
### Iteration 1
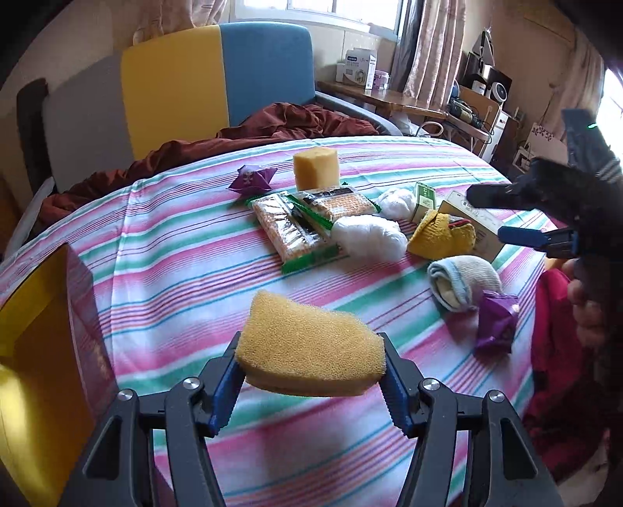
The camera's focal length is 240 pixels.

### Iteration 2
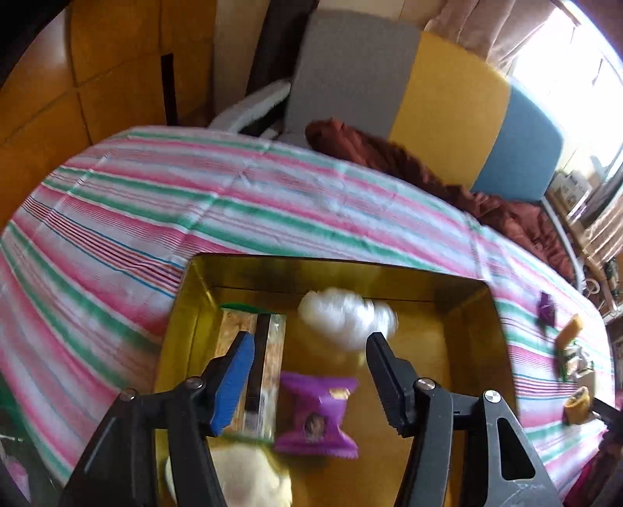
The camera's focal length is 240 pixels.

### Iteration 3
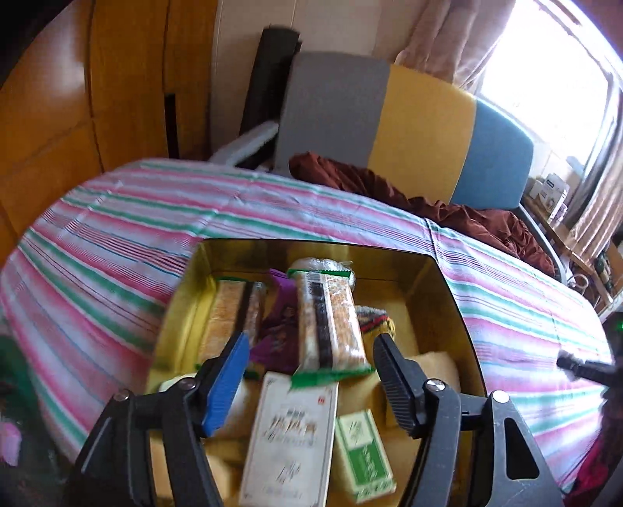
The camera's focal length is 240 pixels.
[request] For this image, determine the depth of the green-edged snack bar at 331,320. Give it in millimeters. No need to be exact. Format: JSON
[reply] {"answer_mm": 180}
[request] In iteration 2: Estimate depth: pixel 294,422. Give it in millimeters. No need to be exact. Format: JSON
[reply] {"answer_mm": 140}
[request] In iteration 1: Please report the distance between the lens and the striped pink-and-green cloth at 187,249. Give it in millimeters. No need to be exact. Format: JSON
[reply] {"answer_mm": 225}
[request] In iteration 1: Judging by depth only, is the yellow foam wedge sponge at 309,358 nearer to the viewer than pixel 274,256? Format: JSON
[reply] {"answer": true}
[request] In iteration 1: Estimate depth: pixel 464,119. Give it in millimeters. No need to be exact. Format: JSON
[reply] {"answer_mm": 1157}
